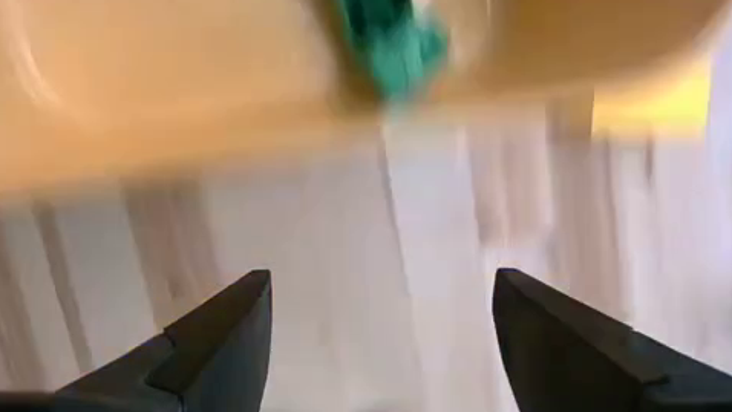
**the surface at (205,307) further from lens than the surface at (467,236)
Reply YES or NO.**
NO.

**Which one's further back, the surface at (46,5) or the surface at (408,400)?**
The surface at (408,400).

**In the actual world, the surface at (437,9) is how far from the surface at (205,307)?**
20.7 cm.

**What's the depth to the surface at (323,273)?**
26.2 cm.

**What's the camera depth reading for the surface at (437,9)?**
24.6 cm.

